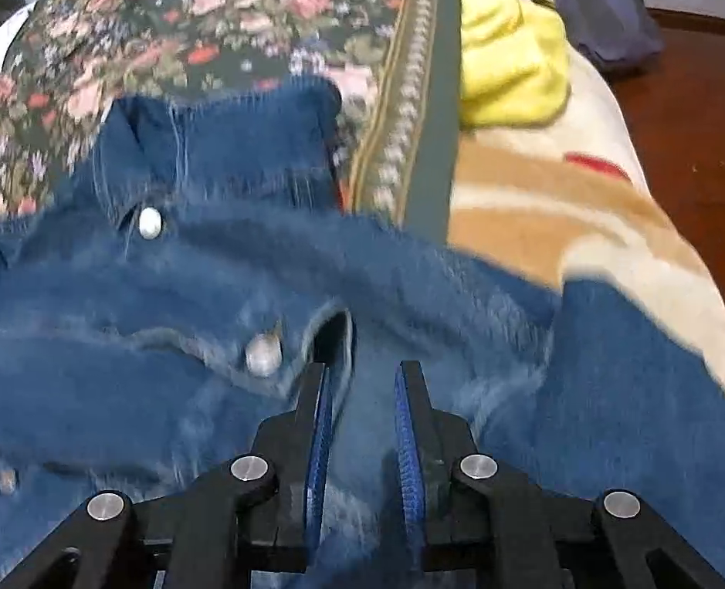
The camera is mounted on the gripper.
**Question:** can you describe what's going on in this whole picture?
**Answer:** a blue denim garment with pale buttons is spread out over a dark floral cover and a cream and tan blanket. a black two-fingered gripper reaches in from the bottom edge, and there's some bright yellow fabric near the top. a bit of reddish-brown floor shows in the top right corner.

**Question:** Give the depth of pixel column 452, row 272 relative to the camera. Report lengths in meters.
**Answer:** 0.213 m

**Question:** Please tell me whether the beige blanket @ column 574, row 193 or the point @ column 503, row 55 is farther from the camera.
**Answer:** the point @ column 503, row 55

**Question:** How far is it from the beige blanket @ column 574, row 193 over to pixel column 708, row 90 in meters?
**Answer:** 1.410 m

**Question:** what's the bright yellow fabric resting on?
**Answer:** the cream and tan blanket

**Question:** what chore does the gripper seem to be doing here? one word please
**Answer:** folding

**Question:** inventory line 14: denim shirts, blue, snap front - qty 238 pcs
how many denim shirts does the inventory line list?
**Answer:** 238 pcs

